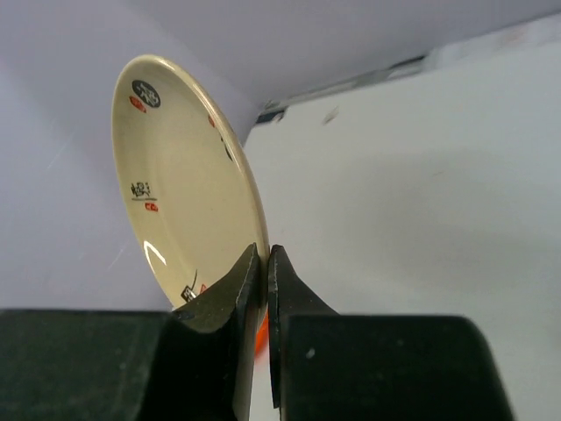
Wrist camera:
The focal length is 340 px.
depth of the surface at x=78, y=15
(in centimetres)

62.8 cm, roughly.

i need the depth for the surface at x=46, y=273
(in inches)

Roughly 25.4 in.

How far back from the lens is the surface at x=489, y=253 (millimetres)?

Estimated at 337 mm.

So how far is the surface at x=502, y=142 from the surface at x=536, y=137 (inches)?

~1.2 in

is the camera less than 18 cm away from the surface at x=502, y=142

No.

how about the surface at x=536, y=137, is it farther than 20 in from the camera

No.

